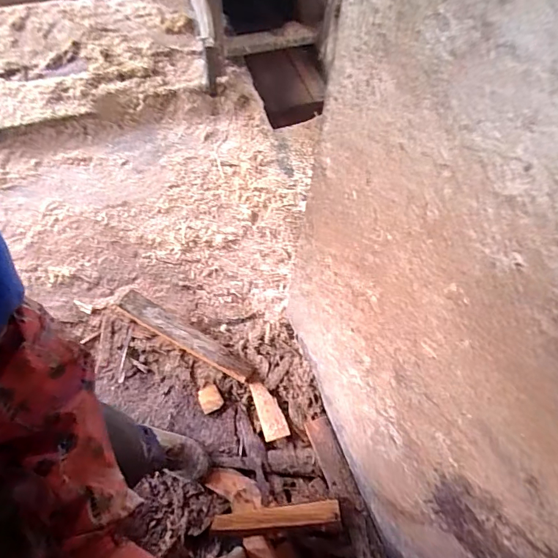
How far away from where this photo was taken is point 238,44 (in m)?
1.890

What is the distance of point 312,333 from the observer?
1.107 m

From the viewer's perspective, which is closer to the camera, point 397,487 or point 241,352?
point 397,487

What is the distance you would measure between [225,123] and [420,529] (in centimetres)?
187.9

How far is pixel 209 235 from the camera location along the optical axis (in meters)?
1.593

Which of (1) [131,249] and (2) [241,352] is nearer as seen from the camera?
(2) [241,352]

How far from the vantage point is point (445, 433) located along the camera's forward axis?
0.570m

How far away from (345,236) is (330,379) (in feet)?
1.702

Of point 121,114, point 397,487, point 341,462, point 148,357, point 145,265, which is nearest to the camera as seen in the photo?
point 397,487

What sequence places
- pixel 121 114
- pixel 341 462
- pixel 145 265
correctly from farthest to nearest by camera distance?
pixel 121 114 > pixel 145 265 > pixel 341 462

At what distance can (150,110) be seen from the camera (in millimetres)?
1929

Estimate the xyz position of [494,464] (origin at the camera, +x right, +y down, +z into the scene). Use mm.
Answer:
(252, 217, 482)

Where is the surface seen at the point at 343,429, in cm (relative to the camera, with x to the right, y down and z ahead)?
(17.3, 40.4, 109.3)

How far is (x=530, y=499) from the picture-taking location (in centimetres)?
43.9

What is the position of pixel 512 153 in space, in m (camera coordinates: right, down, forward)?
(0.188, -0.102, 0.324)

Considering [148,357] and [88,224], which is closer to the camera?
[148,357]

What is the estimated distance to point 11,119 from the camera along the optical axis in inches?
65.41

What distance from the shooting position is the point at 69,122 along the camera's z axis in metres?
1.767

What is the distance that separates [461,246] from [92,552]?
0.431m

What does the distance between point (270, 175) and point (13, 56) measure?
52.00 inches

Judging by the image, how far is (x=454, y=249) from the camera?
0.433m

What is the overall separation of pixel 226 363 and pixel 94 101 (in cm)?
141.5

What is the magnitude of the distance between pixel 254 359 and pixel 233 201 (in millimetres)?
710
